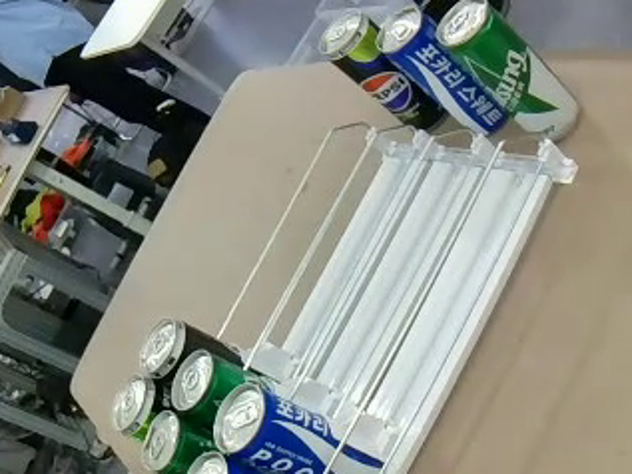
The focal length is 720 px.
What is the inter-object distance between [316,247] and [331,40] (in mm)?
221

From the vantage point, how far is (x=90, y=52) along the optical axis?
227.4 centimetres

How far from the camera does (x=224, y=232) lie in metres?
0.945

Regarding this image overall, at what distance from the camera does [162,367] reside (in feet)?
1.927

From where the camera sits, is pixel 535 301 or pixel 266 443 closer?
pixel 266 443

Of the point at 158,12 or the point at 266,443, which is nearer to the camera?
the point at 266,443

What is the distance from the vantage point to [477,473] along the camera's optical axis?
19.38 inches

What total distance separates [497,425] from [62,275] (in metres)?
2.472

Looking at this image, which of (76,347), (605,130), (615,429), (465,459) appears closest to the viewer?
(615,429)

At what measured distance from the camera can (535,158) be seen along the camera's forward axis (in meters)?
0.593

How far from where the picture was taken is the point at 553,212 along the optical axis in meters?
0.564

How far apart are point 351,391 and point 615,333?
0.239m

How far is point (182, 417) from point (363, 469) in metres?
0.146

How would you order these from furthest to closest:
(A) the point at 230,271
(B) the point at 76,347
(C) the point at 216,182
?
(B) the point at 76,347, (C) the point at 216,182, (A) the point at 230,271

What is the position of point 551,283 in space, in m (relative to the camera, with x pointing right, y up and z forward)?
(0.179, -0.032, 0.530)

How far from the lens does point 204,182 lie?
106.9 cm

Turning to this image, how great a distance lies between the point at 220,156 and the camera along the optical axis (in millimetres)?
1076

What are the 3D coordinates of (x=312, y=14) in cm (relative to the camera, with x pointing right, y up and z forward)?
(-0.1, 108.0, 340.9)

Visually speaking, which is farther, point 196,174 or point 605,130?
point 196,174

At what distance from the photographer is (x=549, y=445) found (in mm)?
462

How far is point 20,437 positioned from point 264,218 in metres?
2.875

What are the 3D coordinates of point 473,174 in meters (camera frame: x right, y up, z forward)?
(0.142, 0.058, 0.642)

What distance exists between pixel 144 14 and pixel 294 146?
1.289 meters
